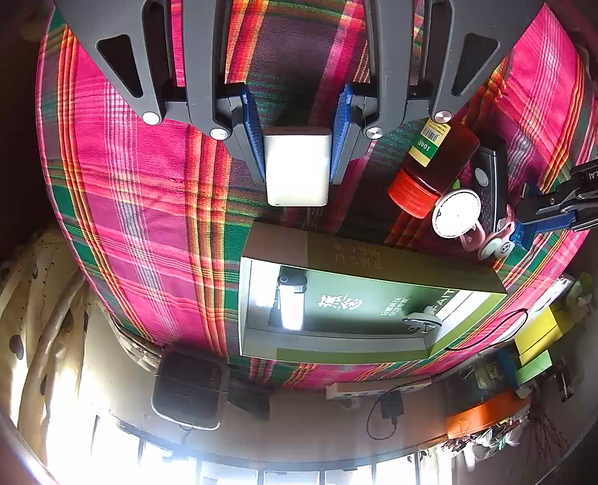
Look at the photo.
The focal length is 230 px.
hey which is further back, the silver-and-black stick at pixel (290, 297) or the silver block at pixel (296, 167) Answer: silver-and-black stick
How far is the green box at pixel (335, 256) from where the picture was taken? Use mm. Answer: 140
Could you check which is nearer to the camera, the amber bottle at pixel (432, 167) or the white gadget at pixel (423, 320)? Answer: amber bottle
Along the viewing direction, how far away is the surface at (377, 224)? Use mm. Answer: 151
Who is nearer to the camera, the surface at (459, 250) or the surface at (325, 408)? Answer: surface at (459, 250)
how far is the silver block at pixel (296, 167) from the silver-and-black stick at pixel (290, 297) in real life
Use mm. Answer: 112
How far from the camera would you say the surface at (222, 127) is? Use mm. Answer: 74
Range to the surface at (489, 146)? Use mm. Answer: 88
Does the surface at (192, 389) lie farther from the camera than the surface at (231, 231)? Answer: Yes
